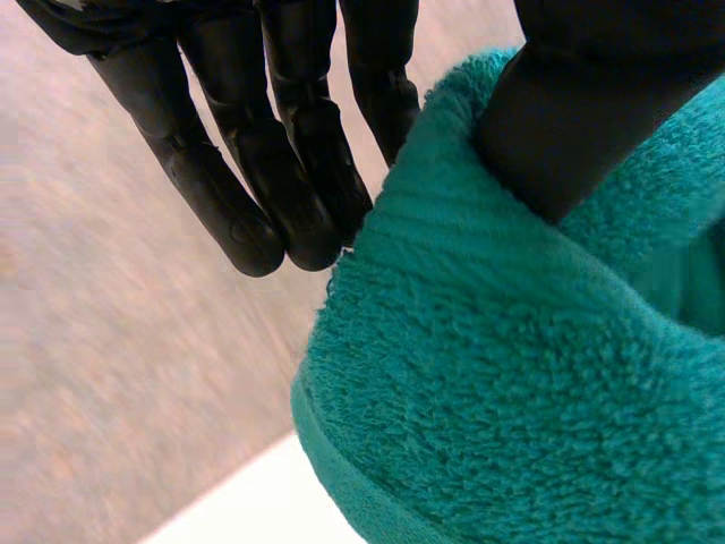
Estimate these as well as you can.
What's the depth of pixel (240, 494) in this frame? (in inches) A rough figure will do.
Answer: 24 inches
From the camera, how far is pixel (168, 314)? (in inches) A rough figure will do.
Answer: 24 inches
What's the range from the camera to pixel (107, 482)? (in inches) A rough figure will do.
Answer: 23 inches
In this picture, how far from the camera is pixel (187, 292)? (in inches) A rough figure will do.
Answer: 24 inches
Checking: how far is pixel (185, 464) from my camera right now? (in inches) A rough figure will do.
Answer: 25 inches
